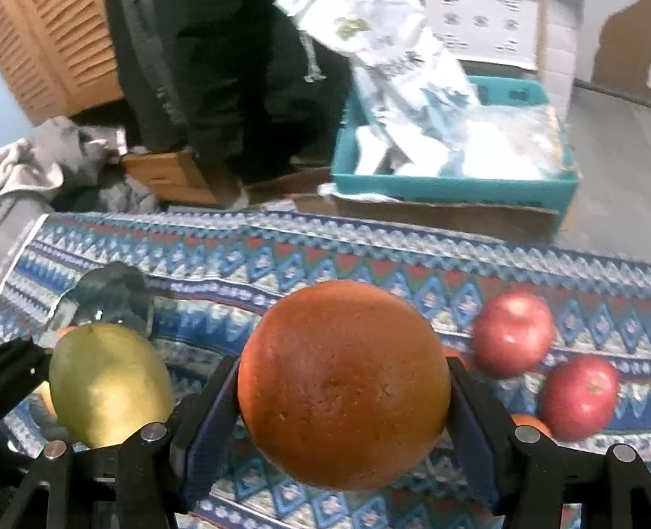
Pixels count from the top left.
how far is the spot at pixel [222, 338] from the spot at pixel [311, 298] in real life
I need it in centimetres.
26.8 centimetres or so.
Given the spot at pixel [327, 219] and the spot at pixel [388, 422], return the one farther from the camera.
I'd go with the spot at pixel [327, 219].
What's the additional depth of the spot at pixel [63, 195] compared with the spot at pixel [311, 298]? I need it in centimetres.
Something like 68.5 centimetres.
What's the camera's distance to the spot at pixel [489, 195]? I need it in centimetres.
Estimated at 44.0 centimetres.
how far apart the spot at pixel [327, 219] and the spot at pixel [489, 195]
I need it in centimetres.
Roughly 22.7 centimetres in a straight line.
What's the depth of the spot at pixel [431, 69] in this frame? I need it in centimetres.
The camera is 50.4 centimetres from the spot at pixel [431, 69].
